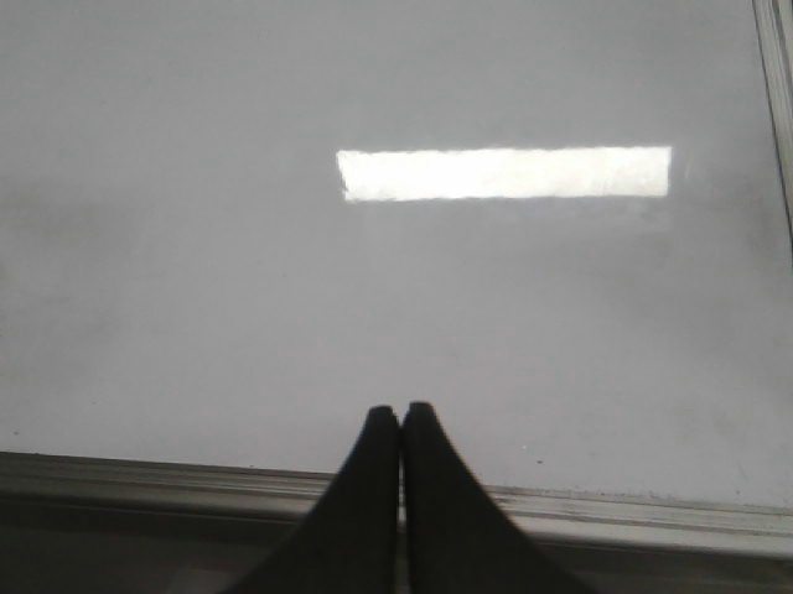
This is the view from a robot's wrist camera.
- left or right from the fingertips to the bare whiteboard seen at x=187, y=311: left
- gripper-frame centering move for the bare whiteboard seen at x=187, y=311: 10.2 centimetres left, then 4.5 centimetres down
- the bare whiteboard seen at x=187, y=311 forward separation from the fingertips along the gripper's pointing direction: 17.5 centimetres
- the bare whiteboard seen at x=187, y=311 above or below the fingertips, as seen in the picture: above
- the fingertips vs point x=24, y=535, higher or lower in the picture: higher
